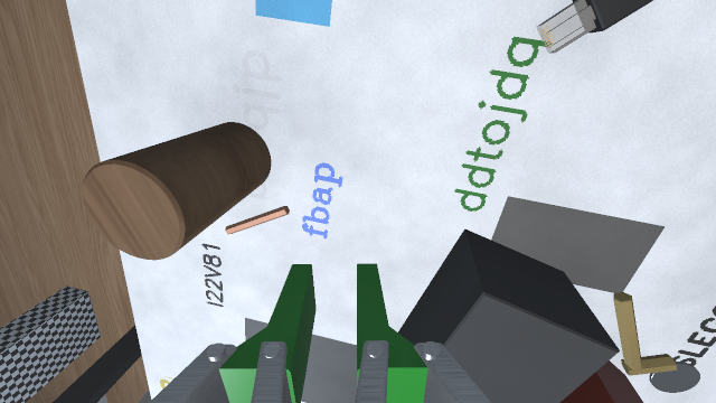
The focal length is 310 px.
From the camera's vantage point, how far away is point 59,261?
5.175 ft

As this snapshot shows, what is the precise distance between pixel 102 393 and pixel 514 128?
1.76 metres

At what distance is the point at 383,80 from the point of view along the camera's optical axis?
0.14 meters

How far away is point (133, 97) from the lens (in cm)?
16.7

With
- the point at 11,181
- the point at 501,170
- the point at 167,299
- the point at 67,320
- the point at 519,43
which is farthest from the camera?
the point at 67,320

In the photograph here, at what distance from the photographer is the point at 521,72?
0.13 m

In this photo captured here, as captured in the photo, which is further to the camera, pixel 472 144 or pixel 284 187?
pixel 284 187

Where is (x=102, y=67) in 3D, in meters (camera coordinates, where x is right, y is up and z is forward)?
(-0.133, 0.070, 0.163)

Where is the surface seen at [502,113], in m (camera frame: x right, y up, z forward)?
(0.065, 0.039, 0.140)

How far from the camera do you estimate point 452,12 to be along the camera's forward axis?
128 millimetres

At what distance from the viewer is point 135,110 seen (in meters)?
0.17

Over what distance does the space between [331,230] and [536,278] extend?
10.6 centimetres

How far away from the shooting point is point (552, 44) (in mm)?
118

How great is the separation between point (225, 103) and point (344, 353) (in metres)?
0.18

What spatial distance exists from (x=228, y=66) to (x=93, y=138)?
58.78 inches

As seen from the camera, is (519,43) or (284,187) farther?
(284,187)

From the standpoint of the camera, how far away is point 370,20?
0.13 meters
